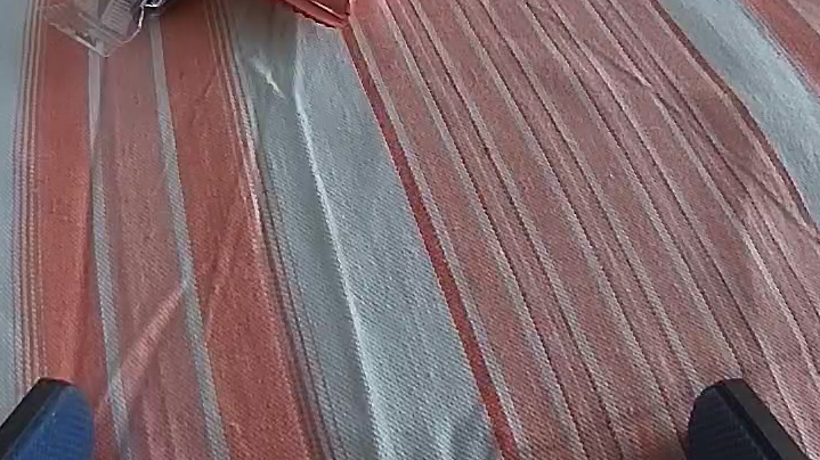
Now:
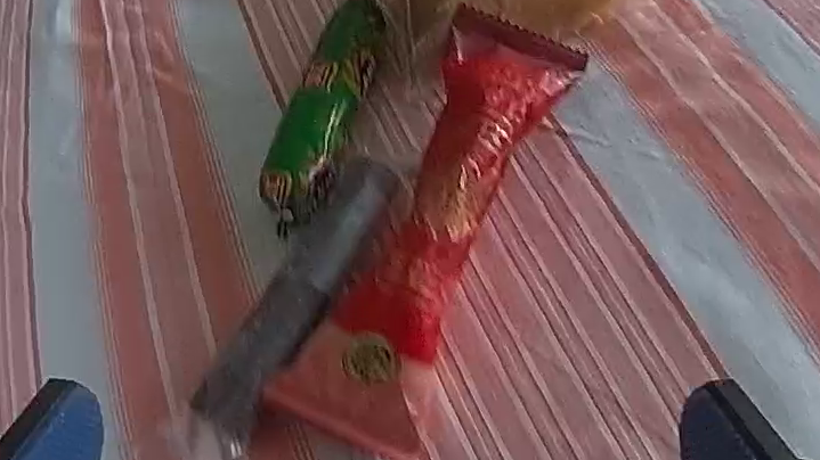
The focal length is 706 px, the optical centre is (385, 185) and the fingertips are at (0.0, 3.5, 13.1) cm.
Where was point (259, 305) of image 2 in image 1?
out of view
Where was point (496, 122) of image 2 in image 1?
out of view
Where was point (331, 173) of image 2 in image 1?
out of view
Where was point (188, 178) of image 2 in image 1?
out of view
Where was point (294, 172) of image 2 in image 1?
out of view
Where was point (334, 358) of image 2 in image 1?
out of view
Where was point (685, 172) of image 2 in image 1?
out of view
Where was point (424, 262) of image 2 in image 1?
out of view
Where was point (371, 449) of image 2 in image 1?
[294, 10]
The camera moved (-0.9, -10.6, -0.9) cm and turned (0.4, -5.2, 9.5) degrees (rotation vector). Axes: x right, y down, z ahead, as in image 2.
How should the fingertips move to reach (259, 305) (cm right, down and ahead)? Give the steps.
Same point in image 1: out of view, so can't triangulate
Depth by eye ≈ 19.7 cm
Right of the camera = (x - centre x) · depth / focal length = (259 - 385) · 19.7 / 706 = -3.5 cm
Down from the camera = (y - centre y) · depth / focal length = (305 - 185) · 19.7 / 706 = 3.3 cm
From the fingertips = (right, down, depth) - fingertips = (-3.5, 3.3, 19.7) - (0.0, 3.5, 13.1) = (-3.5, -0.2, 6.6) cm
Between the fingers? no
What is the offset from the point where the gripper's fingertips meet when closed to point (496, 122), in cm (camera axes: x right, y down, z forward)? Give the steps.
Same point in image 1: out of view, so can't triangulate
Depth by eye ≈ 19.5 cm
Right of the camera = (x - centre x) · depth / focal length = (496 - 385) · 19.5 / 706 = 3.1 cm
Down from the camera = (y - centre y) · depth / focal length = (122 - 185) · 19.5 / 706 = -1.7 cm
From the fingertips = (right, down, depth) - fingertips = (3.1, -1.7, 19.5) - (0.0, 3.5, 13.1) = (3.1, -5.2, 6.4) cm
Between the fingers? no
